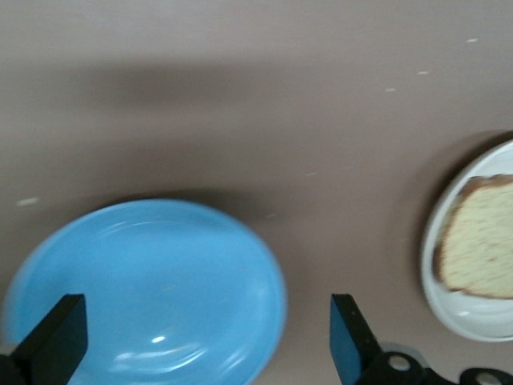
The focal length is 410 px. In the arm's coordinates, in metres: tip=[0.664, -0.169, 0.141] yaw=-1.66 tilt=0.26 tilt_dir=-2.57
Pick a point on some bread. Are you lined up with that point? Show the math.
Bread: at (506, 247)
Going straight down, the gripper lands at: (188, 172)
Gap right in the image ≈ 0.280 m
Gap up in the image ≈ -0.094 m
Image right, in the arm's axes = (cos(yaw), sin(yaw)) = (cos(-1.66), sin(-1.66)) = (-0.089, -0.996)
Image up, in the arm's axes = (-sin(yaw), cos(yaw)) = (0.996, -0.089)
Move = gap right × image right + gap up × image up = 0.280 × (-0.089, -0.996) + (-0.094) × (0.996, -0.089) = (-0.119, -0.271) m
Target = tip + move = (0.664, -0.169) + (-0.119, -0.271) = (0.545, -0.440) m
Length of the move = √((-0.119)² + (-0.271)²) = 0.296 m
Lined up (within 0.02 m)? 0.296 ≥ 0.02, so no
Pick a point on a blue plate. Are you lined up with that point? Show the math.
Blue plate: at (181, 286)
Going straight down, the gripper lands at: (188, 172)
Gap right in the image ≈ -0.011 m
Gap up in the image ≈ -0.092 m
Image right, in the arm's axes = (cos(yaw), sin(yaw)) = (cos(-1.66), sin(-1.66)) = (-0.089, -0.996)
Image up, in the arm's axes = (-sin(yaw), cos(yaw)) = (0.996, -0.089)
Move = gap right × image right + gap up × image up = -0.011 × (-0.089, -0.996) + (-0.092) × (0.996, -0.089) = (-0.091, 0.019) m
Target = tip + move = (0.664, -0.169) + (-0.091, 0.019) = (0.573, -0.150) m
Length of the move = √((-0.091)² + 0.019²) = 0.093 m
Lined up (within 0.02 m)? 0.093 ≥ 0.02, so no
